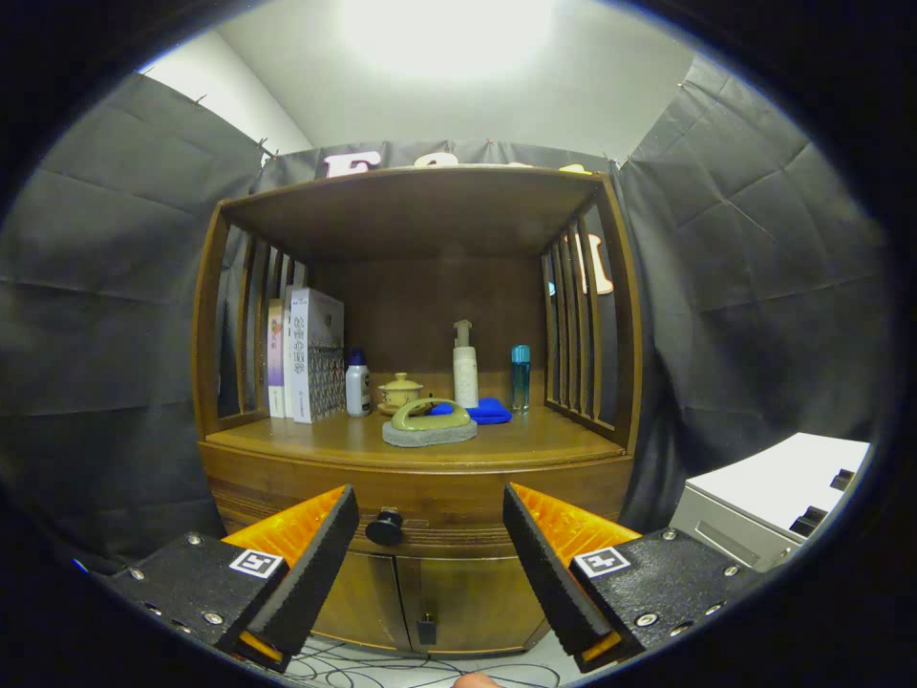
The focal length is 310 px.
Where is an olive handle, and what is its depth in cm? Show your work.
Location: (429, 419)
Edges: (392, 415), (468, 411)
Apparent size = sqrt((468 - 392)^2 + (415 - 411)^2) = 76 px
Physical size: about 10.3 cm
Distance = focal length * physical size / apparent size = 310 * 10.3 / 76 = 42.0 cm
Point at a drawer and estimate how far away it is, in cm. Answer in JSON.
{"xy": [421, 502], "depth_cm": 29.3}
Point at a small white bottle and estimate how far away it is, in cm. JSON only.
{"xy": [356, 384], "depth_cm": 53.2}
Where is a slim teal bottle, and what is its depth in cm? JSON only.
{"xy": [521, 377], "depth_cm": 55.4}
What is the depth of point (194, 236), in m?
0.77
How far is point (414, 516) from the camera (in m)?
0.29
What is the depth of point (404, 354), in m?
0.66
